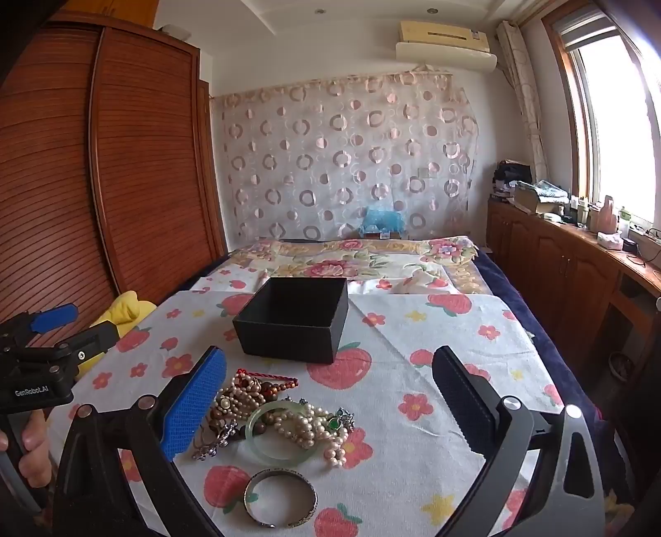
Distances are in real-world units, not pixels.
Distance (pixel [388, 277], pixel [526, 219]): 1.15 metres
measured distance pixel [385, 65] to pixel [407, 245]: 1.61 metres
camera-to-pixel [388, 277] distance: 1.13 metres
lens-to-pixel [526, 219] distance: 1.31 metres
pixel [385, 65] camera depth: 1.55 metres
